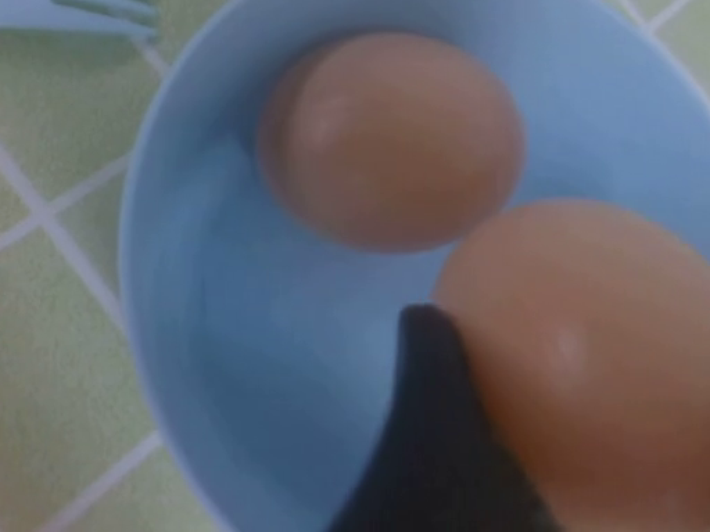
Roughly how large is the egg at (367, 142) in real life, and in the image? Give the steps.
True size ≈ 5.5 cm
Edges: (258, 142), (523, 142)
Size in pixels = 523 - 258 = 265 px
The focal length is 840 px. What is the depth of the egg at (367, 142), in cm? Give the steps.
Depth = focal length × true size / size in pixels = 840 × 5.5 / 265 = 17.4 cm
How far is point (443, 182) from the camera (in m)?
0.166
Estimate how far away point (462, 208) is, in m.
0.170
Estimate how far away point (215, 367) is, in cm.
17.5
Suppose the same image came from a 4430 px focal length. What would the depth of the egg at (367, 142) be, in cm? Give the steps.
Depth = focal length × true size / size in pixels = 4430 × 5.5 / 265 = 91.9 cm
